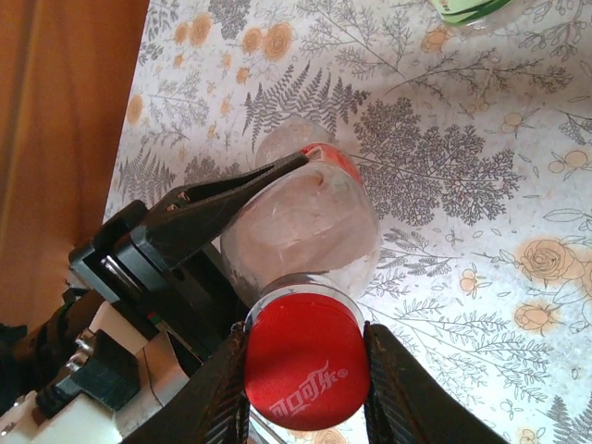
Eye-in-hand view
Does the small round red plastic cap near (x=307, y=370) fall short of being as close to the camera as the shorter bottle near (x=301, y=247)?

no

If the photo is trimmed a little at a time from the top, which of the small round red plastic cap near (x=307, y=370) or the shorter bottle near (x=301, y=247) gets cut off first?

the shorter bottle

If the camera fired its flash, would the shorter bottle near (x=301, y=247) catch less of that light than the small round red plastic cap near (x=307, y=370)?

yes

